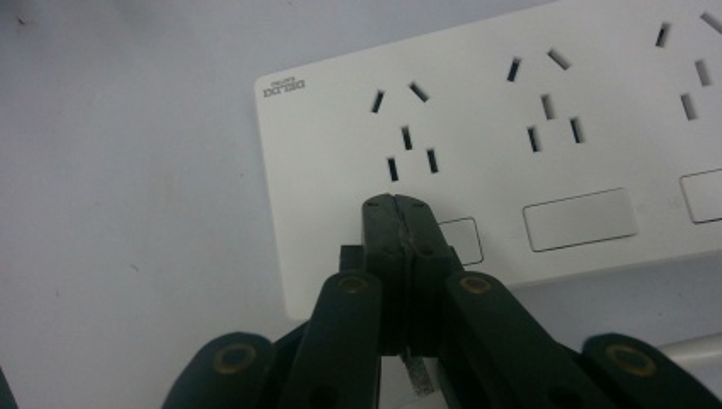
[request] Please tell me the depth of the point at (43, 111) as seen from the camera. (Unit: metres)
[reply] I'd say 0.168 metres.
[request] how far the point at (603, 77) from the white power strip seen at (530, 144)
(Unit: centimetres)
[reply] My estimate is 3.0 centimetres.
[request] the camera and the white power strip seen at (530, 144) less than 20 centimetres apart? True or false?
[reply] true
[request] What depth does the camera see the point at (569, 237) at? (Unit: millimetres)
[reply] The point at (569, 237) sits about 107 millimetres away.
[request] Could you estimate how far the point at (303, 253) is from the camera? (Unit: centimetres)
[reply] Roughly 11.9 centimetres.
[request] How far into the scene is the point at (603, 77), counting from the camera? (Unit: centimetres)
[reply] That's 11.2 centimetres.
